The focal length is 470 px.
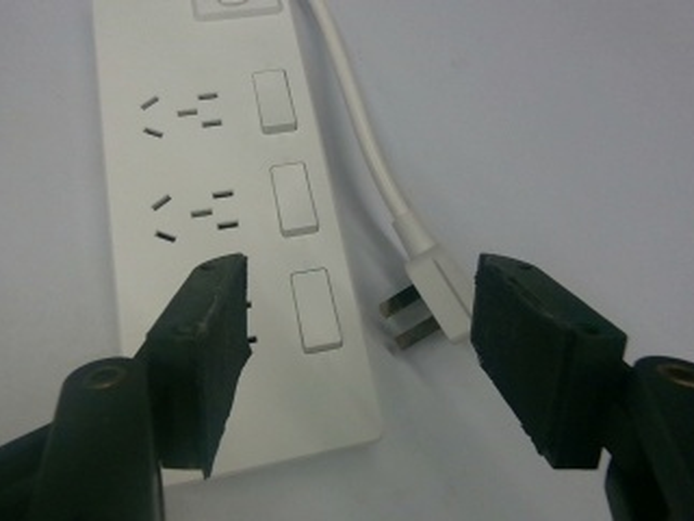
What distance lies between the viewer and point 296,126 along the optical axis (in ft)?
0.62

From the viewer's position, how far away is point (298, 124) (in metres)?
0.19

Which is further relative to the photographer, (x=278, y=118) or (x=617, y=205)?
(x=617, y=205)

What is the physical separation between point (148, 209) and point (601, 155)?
0.21 meters

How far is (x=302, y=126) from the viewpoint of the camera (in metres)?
0.19

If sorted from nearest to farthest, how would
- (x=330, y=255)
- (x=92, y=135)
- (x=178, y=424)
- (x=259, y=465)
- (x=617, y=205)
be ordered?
1. (x=178, y=424)
2. (x=259, y=465)
3. (x=330, y=255)
4. (x=92, y=135)
5. (x=617, y=205)

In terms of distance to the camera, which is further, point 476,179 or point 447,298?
point 476,179

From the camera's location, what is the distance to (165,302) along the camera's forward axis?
165mm

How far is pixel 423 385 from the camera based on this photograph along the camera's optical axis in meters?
0.19

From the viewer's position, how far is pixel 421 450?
0.611 feet

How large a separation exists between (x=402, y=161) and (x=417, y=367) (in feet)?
0.30

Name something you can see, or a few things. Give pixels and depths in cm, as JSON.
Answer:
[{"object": "plug", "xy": [428, 298], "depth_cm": 17.1}]

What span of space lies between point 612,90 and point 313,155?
0.536 ft

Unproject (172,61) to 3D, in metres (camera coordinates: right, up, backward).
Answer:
(-0.073, 0.083, -0.191)

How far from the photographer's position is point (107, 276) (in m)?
0.19

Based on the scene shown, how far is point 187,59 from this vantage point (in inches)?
7.56

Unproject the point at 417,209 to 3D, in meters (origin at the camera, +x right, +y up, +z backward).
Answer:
(0.031, 0.023, -0.213)

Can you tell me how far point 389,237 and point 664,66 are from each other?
0.18 m
